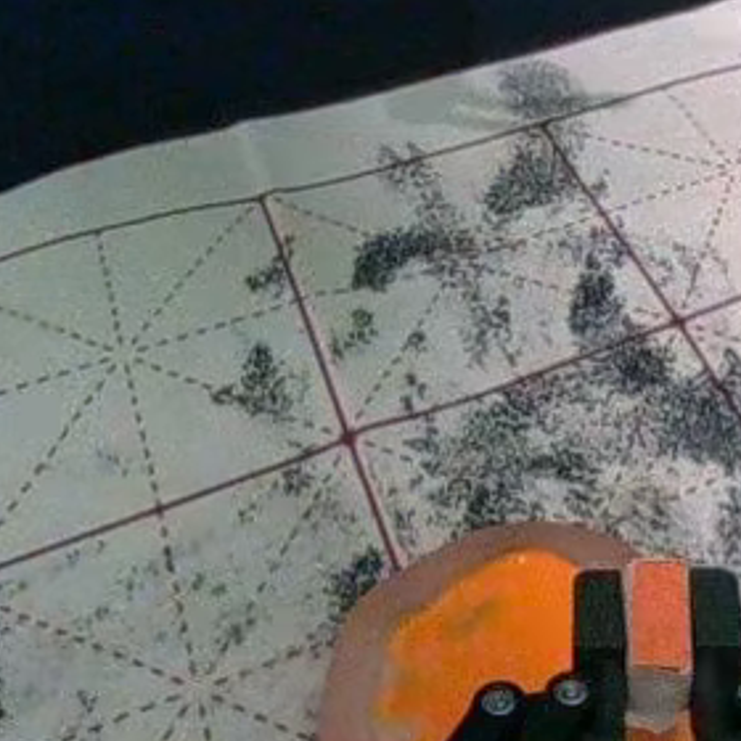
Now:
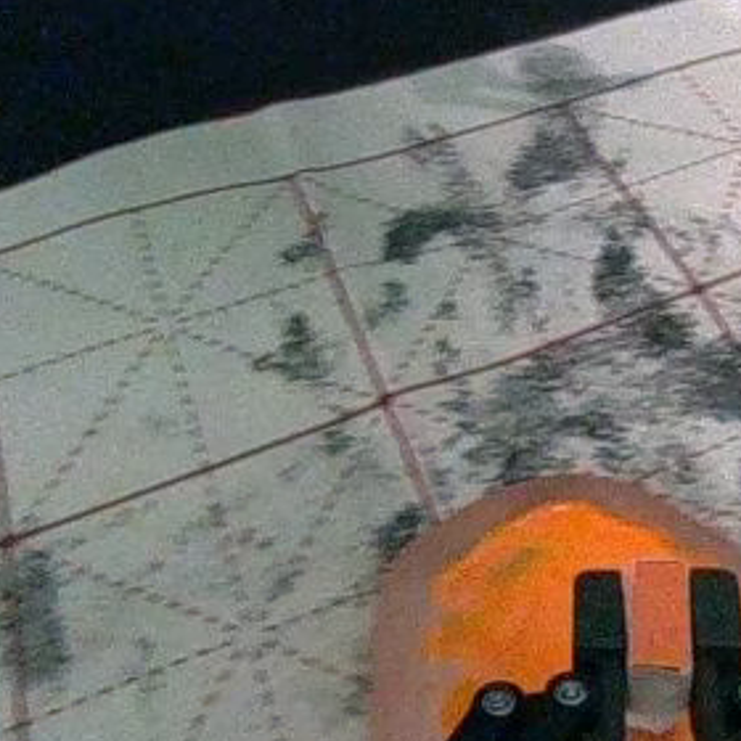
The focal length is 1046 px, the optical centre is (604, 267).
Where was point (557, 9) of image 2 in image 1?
[539, 24]
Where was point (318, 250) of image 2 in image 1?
[284, 275]
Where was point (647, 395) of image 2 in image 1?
[621, 434]
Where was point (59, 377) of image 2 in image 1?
[10, 408]
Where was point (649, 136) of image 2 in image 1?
[633, 158]
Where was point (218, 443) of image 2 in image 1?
[172, 481]
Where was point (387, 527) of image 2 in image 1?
[345, 574]
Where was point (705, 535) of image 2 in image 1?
hidden
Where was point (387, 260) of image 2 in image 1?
[357, 288]
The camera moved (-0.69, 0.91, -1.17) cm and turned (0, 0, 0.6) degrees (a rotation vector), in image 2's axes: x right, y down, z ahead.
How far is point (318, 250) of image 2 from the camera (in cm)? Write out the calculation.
Match in image 1: (284, 275)
Lens distortion: small
With the camera's turn undone = (284, 275) rotated by (0, 0, -0.6) degrees = (284, 278)
Disparity in x = 284 - 318 = -34 px
Pixels from centre = 284 - 604 = -320 px
Depth = (focal length · move right - pixels from centre · move ahead) / disparity = (1046 · (-0.69) - (-320) · (-1.17)) / (-34) = (-721.74 - 374.4) / (-34) = -1096.14 / (-34) = 32.2 cm
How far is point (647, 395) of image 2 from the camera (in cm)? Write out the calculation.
Match in image 1: (621, 434)
Lens distortion: small
With the camera's turn undone = (621, 434) rotated by (0, 0, -0.6) degrees = (623, 434)
Disparity in y = 434 - 395 = 39 px
Pixels from centre = 434 - 267 = 167 px
Depth = (focal length · move down - pixels from centre · move ahead) / disparity = (1046 · 0.91 - 167 · (-1.17)) / 39 = (951.86 - (-195.39)) / 39 = 1147.25 / 39 = 29.4 cm
